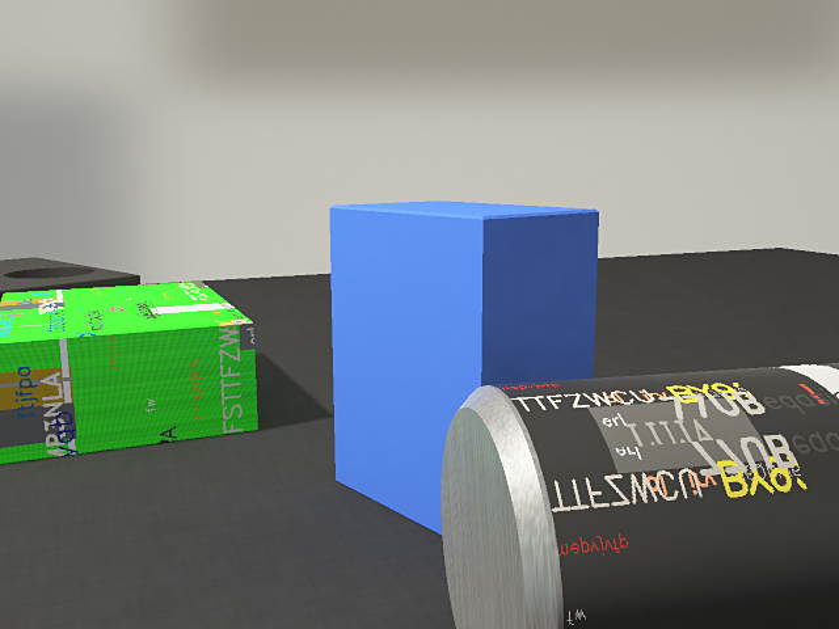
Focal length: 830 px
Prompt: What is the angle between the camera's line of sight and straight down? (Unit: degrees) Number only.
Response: 79

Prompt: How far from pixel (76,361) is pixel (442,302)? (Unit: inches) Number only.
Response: 6

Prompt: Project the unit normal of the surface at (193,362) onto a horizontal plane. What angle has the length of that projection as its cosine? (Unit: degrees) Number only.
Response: 0

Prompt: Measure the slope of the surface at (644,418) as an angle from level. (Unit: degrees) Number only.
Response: 23

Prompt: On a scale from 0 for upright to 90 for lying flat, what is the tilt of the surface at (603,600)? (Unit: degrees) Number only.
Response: 10

